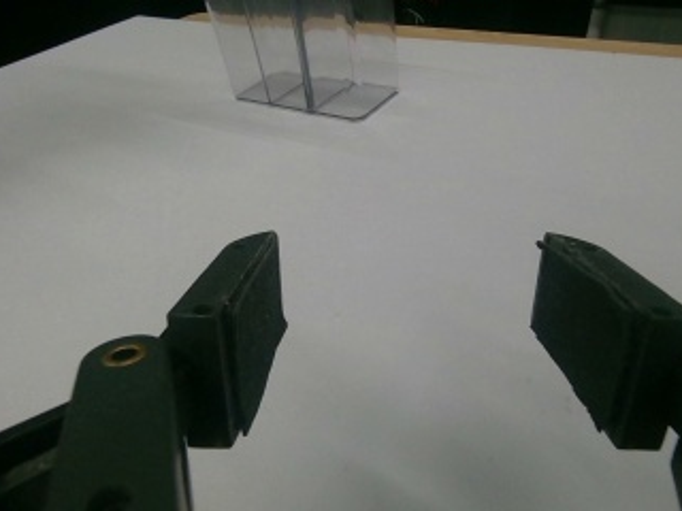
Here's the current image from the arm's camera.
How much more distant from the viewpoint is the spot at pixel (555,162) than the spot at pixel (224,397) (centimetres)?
17.9
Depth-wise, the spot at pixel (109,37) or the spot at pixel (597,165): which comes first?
spot at pixel (597,165)
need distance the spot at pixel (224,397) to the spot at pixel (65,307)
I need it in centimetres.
18.4
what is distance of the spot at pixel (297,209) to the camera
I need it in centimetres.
25.4
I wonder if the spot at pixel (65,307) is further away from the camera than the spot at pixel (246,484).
yes
